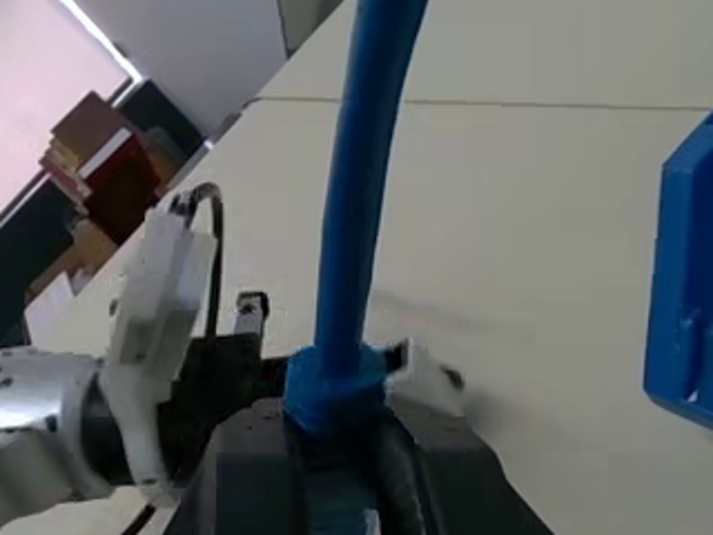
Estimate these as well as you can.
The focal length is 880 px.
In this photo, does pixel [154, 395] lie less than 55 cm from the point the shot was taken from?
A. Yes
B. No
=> A. Yes
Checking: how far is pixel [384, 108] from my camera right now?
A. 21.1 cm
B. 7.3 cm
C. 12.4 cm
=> B. 7.3 cm
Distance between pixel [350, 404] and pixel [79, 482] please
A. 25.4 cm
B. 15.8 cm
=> A. 25.4 cm
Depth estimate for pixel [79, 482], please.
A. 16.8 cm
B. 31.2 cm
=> B. 31.2 cm
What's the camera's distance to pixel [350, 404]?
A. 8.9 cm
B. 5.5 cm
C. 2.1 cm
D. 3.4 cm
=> A. 8.9 cm
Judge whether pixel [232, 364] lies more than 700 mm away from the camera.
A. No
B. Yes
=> A. No
